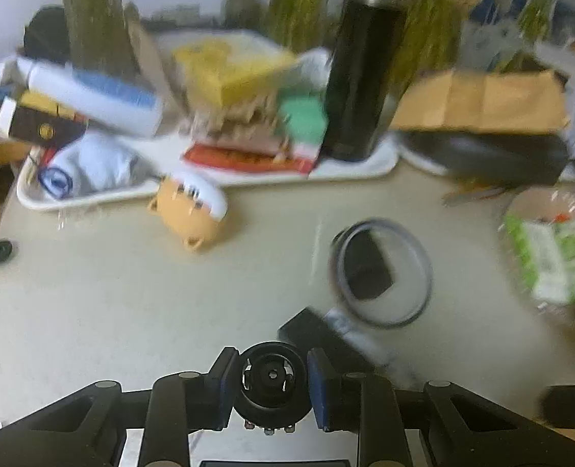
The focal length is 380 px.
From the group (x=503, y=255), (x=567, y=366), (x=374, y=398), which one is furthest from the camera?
(x=503, y=255)

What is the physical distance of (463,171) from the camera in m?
0.39

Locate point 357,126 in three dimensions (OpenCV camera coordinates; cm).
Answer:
(7.6, -11.6, 39.7)

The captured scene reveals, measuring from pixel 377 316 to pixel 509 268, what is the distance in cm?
17.2

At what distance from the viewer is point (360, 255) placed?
28.3 cm

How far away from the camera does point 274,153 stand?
39.3 cm

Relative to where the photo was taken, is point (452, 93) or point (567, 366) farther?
point (452, 93)

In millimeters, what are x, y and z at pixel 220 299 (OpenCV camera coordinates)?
(-52, 51, 286)

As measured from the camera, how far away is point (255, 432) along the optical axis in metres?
0.22

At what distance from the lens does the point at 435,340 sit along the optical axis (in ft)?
0.91

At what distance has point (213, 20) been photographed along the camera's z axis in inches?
29.57

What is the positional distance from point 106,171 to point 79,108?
0.10 metres

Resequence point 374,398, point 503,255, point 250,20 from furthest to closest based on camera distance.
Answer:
point 250,20 > point 503,255 > point 374,398

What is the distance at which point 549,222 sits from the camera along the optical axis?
15.55 inches

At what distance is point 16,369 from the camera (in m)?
0.22

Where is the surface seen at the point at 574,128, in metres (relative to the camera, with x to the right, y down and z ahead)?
(0.472, -0.186, 0.476)

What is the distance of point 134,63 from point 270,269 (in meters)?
0.33

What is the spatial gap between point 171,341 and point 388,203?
0.26 metres

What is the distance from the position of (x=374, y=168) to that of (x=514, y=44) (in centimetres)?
40.2

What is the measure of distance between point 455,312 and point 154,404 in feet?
0.93

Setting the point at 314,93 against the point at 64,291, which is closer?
the point at 64,291

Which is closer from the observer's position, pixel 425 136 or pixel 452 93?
pixel 452 93

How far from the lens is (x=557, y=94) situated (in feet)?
1.06
